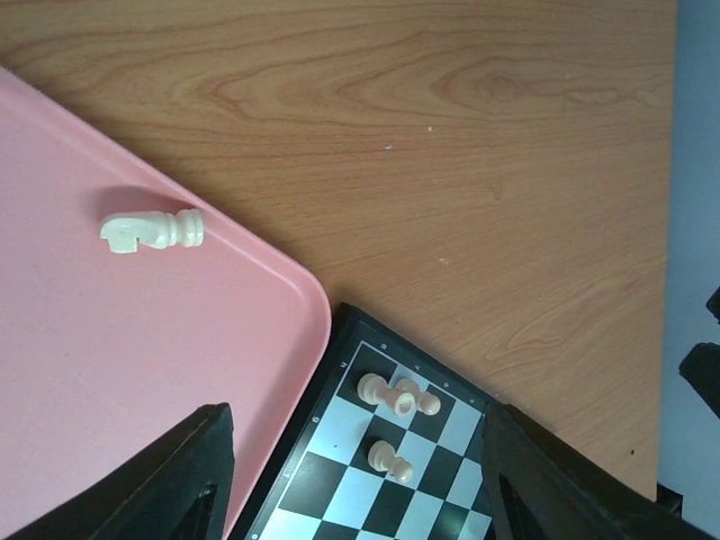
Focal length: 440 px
Q: What's the camera's distance to pixel (119, 45) in m?
A: roughly 0.176 m
Q: For pixel (718, 253) and pixel (473, 242), how much farther from the camera is the first in m?
A: roughly 0.213 m
Q: Camera distance of pixel (485, 360) in m?
A: roughly 0.334 m
Q: In three-dimensional space, how far apart are pixel (50, 251) and pixel (98, 342) in m?
A: roughly 0.041 m
Q: What depth would a depth sensor at the camera report for pixel (50, 251) in m?
A: roughly 0.168 m
Q: How far into the scene is pixel (122, 350), counting from the camera in m?
A: roughly 0.186 m
Q: Can you tell how far pixel (98, 342) is from the camera in m?
A: roughly 0.181 m
